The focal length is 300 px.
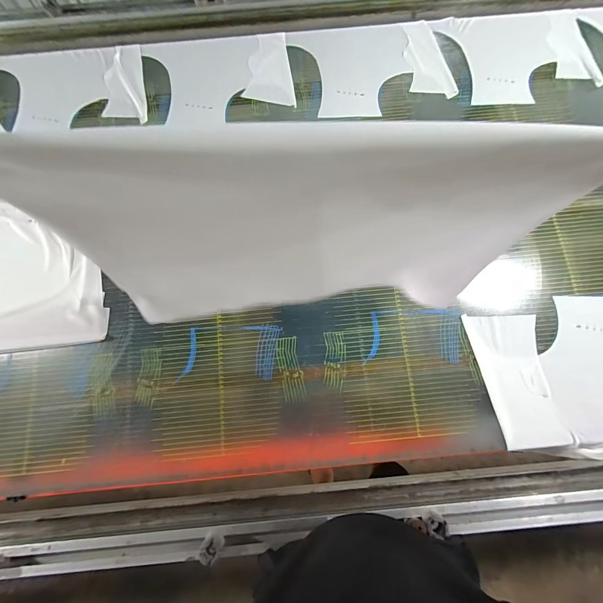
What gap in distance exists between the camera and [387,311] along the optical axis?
66.2cm

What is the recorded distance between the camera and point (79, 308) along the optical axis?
2.233 feet

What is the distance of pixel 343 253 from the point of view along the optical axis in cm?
60.7

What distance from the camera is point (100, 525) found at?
1.845 ft

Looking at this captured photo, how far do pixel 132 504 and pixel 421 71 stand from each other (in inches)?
48.94

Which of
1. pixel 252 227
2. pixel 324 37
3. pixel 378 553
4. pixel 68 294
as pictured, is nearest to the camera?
pixel 378 553

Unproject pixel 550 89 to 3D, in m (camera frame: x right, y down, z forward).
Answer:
(0.679, -0.579, 0.822)

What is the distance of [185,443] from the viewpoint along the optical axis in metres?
0.610

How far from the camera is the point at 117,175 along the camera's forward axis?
1.491 feet

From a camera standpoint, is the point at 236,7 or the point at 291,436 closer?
the point at 291,436

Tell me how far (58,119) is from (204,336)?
78.7 centimetres

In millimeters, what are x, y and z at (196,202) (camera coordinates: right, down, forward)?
(-188, -179, 542)

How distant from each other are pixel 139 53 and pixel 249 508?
4.032 feet

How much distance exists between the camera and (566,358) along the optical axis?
63.0 centimetres

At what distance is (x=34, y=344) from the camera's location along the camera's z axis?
0.639m

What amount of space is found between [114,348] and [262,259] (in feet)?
1.247

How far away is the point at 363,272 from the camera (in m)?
0.616

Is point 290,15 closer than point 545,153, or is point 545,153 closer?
point 545,153

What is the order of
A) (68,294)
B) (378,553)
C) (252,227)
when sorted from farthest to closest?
(68,294) → (252,227) → (378,553)

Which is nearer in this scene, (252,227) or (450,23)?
(252,227)

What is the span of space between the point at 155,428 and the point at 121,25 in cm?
116.7

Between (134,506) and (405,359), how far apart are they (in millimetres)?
615

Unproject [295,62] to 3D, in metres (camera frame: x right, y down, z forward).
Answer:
(-0.016, -0.671, 0.847)
